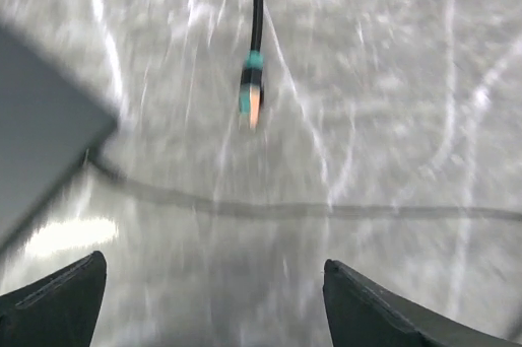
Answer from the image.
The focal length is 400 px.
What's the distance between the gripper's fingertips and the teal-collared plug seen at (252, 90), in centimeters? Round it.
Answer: 14cm.
